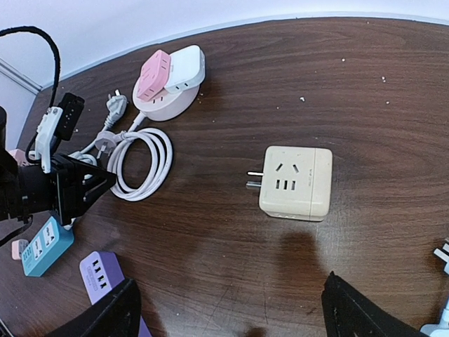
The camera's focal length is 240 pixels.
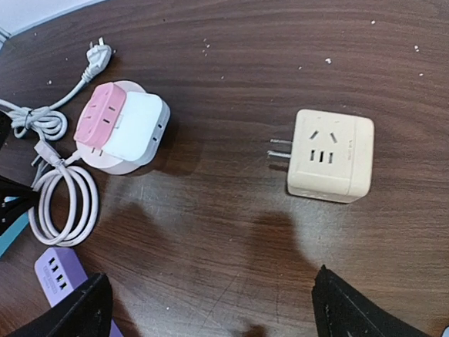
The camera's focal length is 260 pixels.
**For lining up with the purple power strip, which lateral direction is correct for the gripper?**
left

